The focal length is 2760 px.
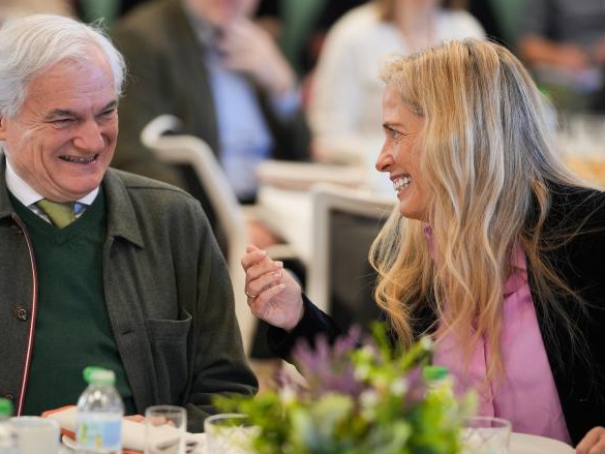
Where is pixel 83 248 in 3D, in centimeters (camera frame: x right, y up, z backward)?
(-42, -4, -529)

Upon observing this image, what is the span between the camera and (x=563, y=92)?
16743 mm

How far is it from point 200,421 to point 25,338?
0.35 meters

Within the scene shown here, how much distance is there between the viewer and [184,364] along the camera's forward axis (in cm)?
530

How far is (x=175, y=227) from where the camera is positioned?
545cm

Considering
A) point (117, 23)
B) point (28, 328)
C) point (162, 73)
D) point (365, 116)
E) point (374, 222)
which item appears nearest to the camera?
point (28, 328)

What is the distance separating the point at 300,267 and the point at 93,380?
6.24 m

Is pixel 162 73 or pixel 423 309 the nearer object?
pixel 423 309

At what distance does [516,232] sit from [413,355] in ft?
5.06

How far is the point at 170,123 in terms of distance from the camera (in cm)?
1045

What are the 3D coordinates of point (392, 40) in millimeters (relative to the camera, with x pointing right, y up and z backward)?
(436, 903, -13396)

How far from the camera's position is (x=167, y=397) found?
527 centimetres

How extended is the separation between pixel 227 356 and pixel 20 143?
22.5 inches

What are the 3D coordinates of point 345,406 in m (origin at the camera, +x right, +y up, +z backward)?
(0.05, -0.21, -3.18)

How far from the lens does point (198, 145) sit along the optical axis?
932 centimetres

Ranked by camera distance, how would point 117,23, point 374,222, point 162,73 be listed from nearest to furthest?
1. point 374,222
2. point 162,73
3. point 117,23

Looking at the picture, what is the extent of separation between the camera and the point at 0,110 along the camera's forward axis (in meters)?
5.37

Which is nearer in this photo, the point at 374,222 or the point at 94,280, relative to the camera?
the point at 94,280

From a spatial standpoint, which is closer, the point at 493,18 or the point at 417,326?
the point at 417,326

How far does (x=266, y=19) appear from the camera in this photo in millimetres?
17589

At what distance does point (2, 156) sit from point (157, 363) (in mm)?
560

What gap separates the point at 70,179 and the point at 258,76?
6223 millimetres

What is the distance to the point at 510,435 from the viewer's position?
4.33 meters
